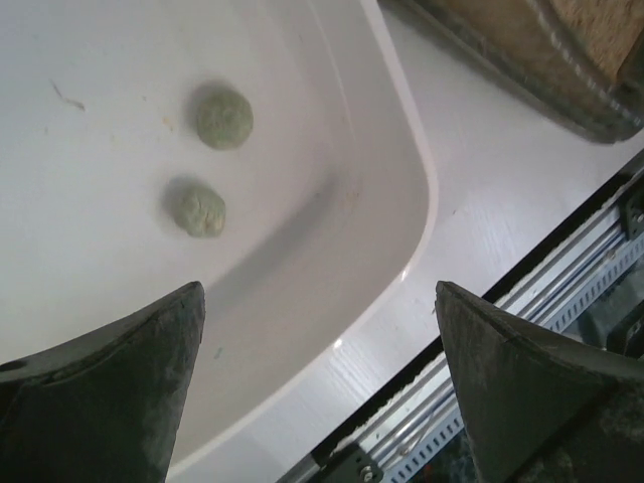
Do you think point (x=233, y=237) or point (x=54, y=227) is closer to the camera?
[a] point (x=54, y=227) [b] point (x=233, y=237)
[a]
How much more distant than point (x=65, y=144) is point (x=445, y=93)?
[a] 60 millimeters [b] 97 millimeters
[b]
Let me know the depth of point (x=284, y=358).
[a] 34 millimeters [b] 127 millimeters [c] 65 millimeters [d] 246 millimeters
[d]
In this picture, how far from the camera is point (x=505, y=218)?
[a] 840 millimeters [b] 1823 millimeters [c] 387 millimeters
[c]
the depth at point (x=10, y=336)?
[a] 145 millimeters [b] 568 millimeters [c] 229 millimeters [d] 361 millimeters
[c]
